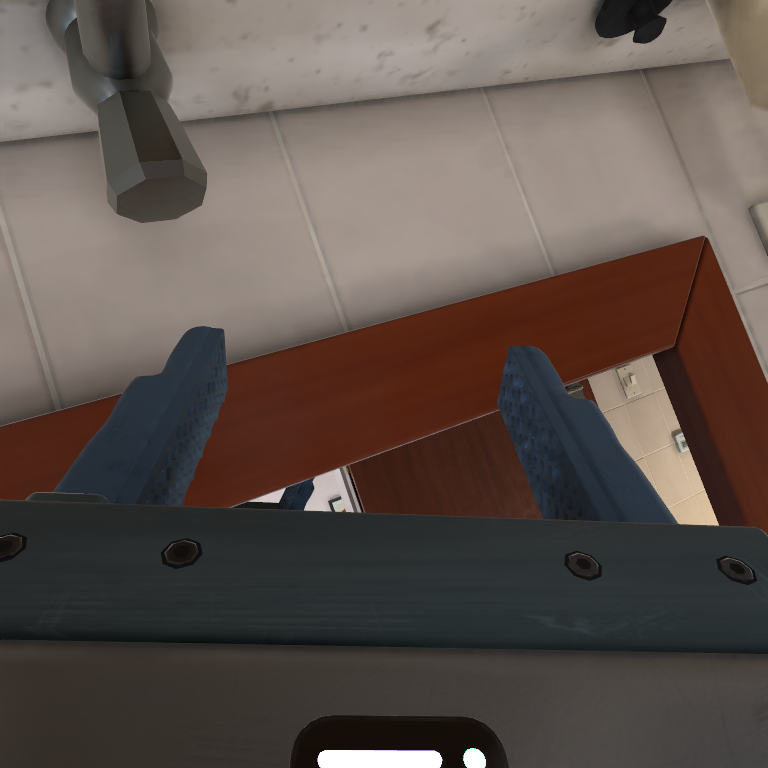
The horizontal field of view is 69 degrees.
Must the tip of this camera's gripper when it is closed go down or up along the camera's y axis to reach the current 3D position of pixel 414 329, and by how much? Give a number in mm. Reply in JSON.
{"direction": "up", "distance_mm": 26}

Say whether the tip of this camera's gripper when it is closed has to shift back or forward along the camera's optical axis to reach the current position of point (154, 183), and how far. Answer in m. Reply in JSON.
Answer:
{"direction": "forward", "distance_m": 0.054}

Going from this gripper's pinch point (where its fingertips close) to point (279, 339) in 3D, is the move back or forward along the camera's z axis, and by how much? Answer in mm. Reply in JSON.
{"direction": "forward", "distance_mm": 151}

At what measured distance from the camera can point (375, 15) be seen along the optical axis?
11.38 inches

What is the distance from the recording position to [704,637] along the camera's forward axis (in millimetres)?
64

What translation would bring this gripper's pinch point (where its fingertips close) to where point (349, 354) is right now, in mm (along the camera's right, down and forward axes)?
(-14, -11, 141)

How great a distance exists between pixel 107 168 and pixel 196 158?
34 millimetres

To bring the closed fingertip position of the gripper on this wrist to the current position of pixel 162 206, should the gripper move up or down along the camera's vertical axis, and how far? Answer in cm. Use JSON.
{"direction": "up", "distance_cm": 6.9}

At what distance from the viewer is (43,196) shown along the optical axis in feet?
0.954

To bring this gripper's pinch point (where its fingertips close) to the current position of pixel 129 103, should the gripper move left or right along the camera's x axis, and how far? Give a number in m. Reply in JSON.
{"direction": "left", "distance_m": 0.094}

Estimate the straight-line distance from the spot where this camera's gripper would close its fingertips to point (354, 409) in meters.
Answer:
0.138

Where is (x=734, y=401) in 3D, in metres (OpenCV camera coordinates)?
(0.240, 0.012, 0.385)

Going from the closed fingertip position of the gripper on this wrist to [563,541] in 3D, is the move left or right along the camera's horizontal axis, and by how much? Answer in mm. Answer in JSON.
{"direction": "right", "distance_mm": 29}

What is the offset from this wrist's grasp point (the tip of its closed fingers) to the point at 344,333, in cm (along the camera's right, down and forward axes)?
(-1.7, -2.3, 14.4)

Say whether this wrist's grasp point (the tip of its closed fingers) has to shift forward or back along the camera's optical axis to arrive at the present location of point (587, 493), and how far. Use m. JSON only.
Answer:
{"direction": "back", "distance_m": 0.058}

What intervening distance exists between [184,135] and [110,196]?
4.0 centimetres

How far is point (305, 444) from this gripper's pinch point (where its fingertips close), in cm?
13.5

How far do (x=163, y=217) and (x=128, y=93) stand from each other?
48 millimetres

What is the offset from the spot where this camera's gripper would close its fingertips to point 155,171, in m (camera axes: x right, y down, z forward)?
(-0.082, -0.076, 0.051)

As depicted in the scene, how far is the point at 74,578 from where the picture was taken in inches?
2.52
